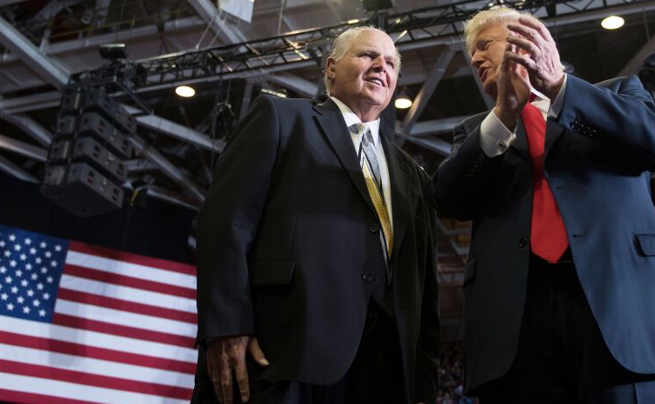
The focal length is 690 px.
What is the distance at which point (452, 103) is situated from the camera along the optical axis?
1031cm

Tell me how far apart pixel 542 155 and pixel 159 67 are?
7145 mm

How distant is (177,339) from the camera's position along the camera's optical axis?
24.9 ft

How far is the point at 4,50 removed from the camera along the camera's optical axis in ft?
30.7

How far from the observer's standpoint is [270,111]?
1832mm

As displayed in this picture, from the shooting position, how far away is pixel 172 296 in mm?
7761

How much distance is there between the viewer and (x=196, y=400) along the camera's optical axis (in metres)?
1.60

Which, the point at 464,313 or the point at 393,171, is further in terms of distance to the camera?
the point at 393,171

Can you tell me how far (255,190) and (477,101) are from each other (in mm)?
8752

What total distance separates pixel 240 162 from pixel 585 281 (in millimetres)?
860

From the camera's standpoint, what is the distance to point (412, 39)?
7.29m

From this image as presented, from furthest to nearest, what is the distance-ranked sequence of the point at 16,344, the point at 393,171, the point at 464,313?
1. the point at 16,344
2. the point at 393,171
3. the point at 464,313

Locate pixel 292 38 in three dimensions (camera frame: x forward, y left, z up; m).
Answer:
(7.76, 0.39, 1.81)

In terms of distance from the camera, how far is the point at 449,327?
18.4 metres

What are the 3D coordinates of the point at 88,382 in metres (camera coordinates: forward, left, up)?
(7.18, 2.48, -1.87)

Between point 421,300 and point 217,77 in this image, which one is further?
point 217,77

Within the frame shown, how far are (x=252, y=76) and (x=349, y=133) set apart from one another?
694cm

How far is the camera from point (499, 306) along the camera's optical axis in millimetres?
1526

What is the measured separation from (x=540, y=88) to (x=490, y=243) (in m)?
0.37

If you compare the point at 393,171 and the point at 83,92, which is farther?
the point at 83,92

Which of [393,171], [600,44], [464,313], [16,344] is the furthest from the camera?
[600,44]

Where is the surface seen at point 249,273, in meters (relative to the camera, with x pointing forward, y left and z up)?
(1.64, 0.19, -0.17)

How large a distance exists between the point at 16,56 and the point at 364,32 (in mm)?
8154
